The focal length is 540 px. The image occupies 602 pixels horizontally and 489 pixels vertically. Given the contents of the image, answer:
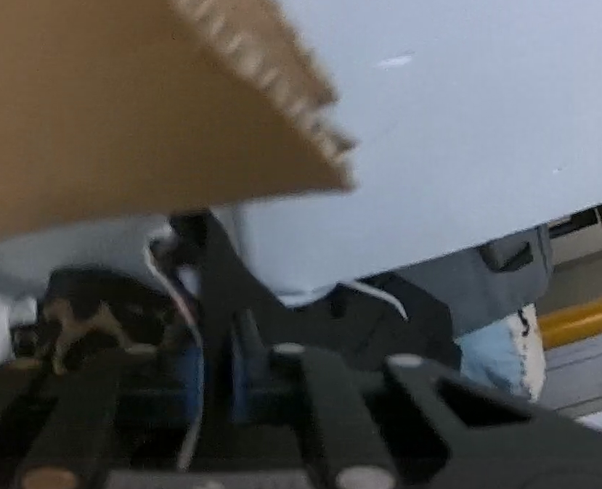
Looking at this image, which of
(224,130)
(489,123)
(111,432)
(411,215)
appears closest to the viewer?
(111,432)

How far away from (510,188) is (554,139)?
0.039 meters

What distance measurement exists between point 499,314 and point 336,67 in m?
0.617

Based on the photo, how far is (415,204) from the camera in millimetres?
238

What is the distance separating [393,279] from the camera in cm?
52.2

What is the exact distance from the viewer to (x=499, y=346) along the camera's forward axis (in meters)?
0.733

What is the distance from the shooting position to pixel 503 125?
0.617 feet

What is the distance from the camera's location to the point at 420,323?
21.38 inches

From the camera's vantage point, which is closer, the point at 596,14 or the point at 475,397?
the point at 475,397

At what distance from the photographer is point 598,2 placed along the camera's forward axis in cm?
13.3

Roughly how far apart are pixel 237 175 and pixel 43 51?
47 mm

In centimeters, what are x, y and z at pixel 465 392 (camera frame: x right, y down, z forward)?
(2.8, 2.5, 8.6)

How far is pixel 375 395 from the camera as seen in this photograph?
0.089m

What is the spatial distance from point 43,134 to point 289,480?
3.40 inches

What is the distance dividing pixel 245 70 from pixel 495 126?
13.7 centimetres

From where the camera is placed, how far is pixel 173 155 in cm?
10.6

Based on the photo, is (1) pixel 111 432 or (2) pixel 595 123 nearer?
(1) pixel 111 432

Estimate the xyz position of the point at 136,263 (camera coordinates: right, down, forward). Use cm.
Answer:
(-7.4, 0.9, 23.6)

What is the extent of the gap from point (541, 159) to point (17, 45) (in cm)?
20.5

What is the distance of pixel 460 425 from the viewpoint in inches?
2.95

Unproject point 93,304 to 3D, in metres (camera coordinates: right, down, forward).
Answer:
(-0.085, 0.026, 0.210)

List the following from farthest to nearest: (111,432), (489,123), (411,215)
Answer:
(411,215) → (489,123) → (111,432)

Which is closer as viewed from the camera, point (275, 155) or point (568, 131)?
point (275, 155)
